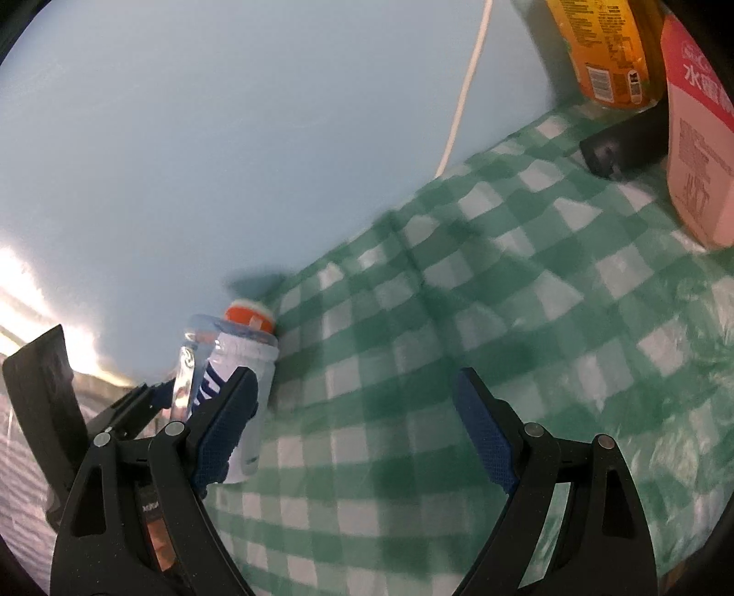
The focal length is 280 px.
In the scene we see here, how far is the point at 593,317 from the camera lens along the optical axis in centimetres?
12.4

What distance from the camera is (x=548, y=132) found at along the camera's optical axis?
0.628 feet

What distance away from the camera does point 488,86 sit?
18.9cm

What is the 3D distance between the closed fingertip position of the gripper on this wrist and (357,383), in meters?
0.099

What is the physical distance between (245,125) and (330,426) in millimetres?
274

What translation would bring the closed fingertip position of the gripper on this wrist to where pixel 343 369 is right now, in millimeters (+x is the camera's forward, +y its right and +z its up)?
(110, -13, -25)

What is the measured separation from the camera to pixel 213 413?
7.6 centimetres

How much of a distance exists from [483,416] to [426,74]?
25.8 centimetres

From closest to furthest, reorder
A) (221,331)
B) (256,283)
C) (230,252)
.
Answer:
(221,331)
(230,252)
(256,283)

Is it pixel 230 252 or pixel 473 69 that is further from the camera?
pixel 230 252

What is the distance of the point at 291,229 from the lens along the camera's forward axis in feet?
1.014

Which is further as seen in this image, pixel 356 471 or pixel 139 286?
pixel 139 286

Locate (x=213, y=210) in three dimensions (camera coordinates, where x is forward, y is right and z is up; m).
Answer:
(0.270, -0.157, 0.095)

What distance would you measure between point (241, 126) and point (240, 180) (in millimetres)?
59

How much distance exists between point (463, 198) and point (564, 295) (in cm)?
13.0

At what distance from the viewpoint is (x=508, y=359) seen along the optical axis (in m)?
0.154

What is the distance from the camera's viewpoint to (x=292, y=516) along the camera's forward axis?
7.63 inches

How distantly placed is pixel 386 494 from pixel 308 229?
0.893ft

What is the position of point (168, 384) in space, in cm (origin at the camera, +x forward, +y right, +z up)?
(17.8, -14.8, -6.8)

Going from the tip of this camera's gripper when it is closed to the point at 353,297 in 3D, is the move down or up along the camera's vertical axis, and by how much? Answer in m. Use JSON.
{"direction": "up", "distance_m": 0.037}

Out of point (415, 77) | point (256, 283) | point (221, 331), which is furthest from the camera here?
point (256, 283)

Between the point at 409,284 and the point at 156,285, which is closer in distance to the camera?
the point at 409,284

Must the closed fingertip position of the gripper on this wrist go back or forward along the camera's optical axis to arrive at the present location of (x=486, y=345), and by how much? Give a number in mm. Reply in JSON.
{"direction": "forward", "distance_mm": 39}

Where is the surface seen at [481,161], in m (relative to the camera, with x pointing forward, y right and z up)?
(0.235, 0.121, 0.134)

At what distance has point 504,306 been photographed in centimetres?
16.9

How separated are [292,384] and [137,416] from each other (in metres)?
0.157

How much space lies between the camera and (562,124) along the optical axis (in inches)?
7.19
